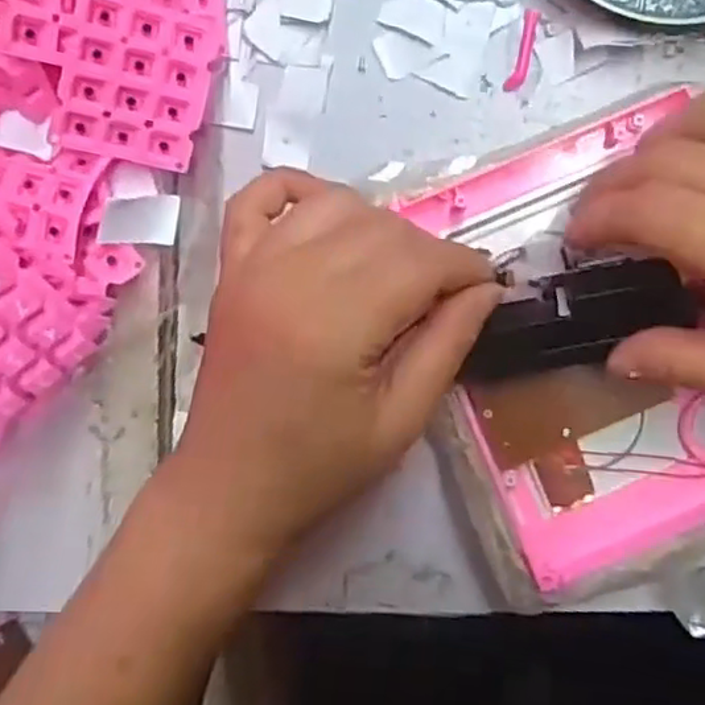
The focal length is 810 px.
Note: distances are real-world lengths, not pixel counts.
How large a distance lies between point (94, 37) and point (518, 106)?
0.558 feet

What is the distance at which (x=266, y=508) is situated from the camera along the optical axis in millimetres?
264

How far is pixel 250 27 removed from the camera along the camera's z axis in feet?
1.162

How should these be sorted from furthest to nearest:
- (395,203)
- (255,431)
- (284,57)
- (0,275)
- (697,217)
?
(284,57)
(395,203)
(0,275)
(255,431)
(697,217)

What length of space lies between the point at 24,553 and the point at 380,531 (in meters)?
0.150

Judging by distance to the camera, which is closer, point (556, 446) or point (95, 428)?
point (556, 446)

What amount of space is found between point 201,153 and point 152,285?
6.4 centimetres

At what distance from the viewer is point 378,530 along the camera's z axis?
37.5 centimetres

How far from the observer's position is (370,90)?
13.93 inches

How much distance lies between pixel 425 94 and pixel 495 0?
5.1cm

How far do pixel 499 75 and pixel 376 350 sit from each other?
16.5 cm

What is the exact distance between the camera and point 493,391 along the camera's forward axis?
1.058ft

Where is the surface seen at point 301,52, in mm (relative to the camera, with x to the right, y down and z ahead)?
(-22, -132, 354)

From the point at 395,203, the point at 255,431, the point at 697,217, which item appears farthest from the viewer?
the point at 395,203

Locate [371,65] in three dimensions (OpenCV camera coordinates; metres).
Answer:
(0.009, -0.127, 0.352)

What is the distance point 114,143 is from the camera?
12.77 inches

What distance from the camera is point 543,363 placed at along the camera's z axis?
31.4 cm

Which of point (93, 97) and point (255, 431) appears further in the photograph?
point (93, 97)

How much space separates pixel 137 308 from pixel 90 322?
3.3 centimetres

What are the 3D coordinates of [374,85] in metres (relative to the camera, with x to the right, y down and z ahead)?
(0.010, -0.119, 0.353)

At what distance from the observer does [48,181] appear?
1.049ft

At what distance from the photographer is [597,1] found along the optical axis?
323 millimetres
